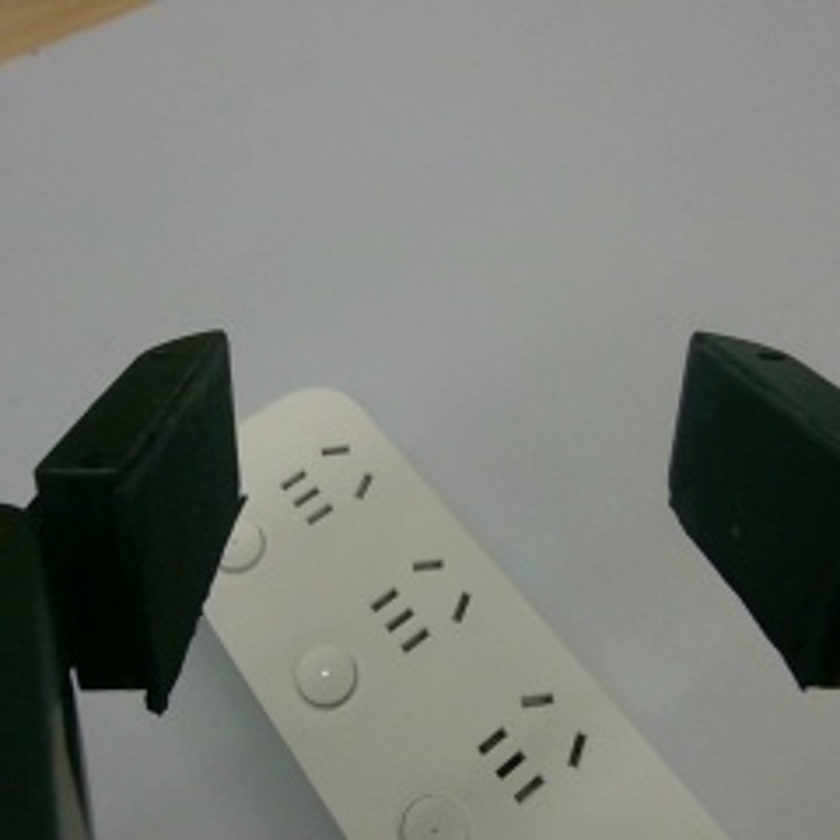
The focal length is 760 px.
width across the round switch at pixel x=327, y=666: 0.6 inches.
